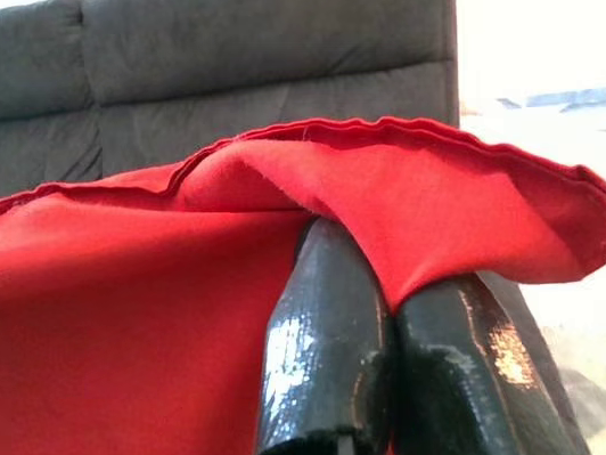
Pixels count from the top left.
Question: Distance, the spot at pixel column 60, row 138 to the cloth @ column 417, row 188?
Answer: ~99.3 cm

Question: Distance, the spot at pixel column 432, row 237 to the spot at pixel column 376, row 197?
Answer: ~1.0 cm

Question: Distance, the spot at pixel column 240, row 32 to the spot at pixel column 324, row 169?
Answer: ~74.3 cm

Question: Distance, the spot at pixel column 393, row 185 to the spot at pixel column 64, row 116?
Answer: ~99.5 cm

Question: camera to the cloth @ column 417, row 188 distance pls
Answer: I'd estimate 7.0 cm.

